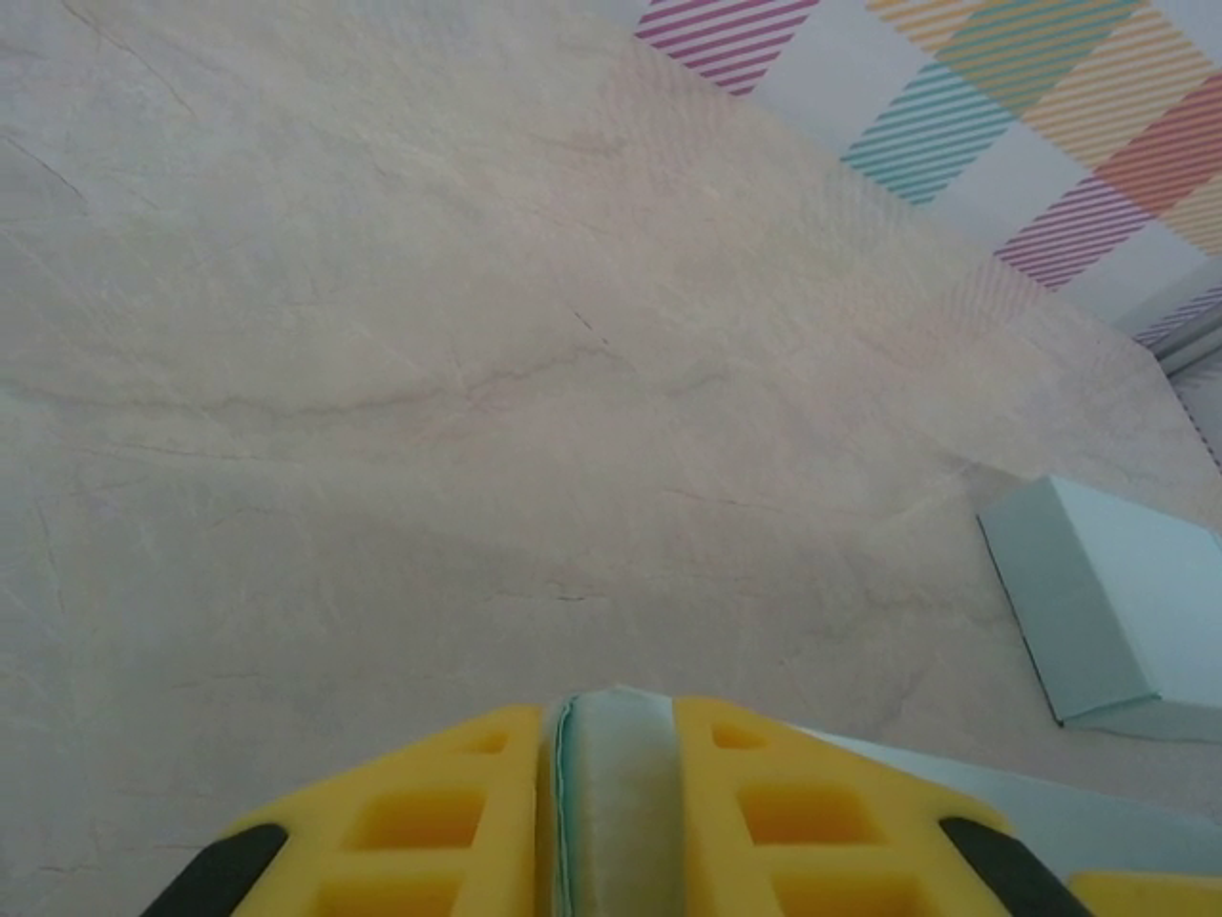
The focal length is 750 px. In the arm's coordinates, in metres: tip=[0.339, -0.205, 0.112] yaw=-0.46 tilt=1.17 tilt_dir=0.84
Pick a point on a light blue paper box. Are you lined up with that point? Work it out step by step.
Light blue paper box: pixel (1114, 581)
Spot straight below the gripper: (364, 858)
Error right in the picture ≈ 0.286 m
Error up in the picture ≈ 0.118 m
Picture right, in the arm's axes = (cos(yaw), sin(yaw)) = (cos(-0.46), sin(-0.46)) = (0.896, -0.444)
Picture up, in the arm's axes = (-sin(yaw), cos(yaw)) = (0.444, 0.896)
Move = error right × picture right + error up × picture up = 0.286 × (0.896, -0.444) + 0.118 × (0.444, 0.896) = (0.309, -0.021) m
New position = tip + move = (0.339, -0.205) + (0.309, -0.021) = (0.648, -0.226) m
Length of the move = √(0.309² + (-0.021)²) = 0.310 m
Lined up (within 0.02 m)? 0.310 ≥ 0.02, so no
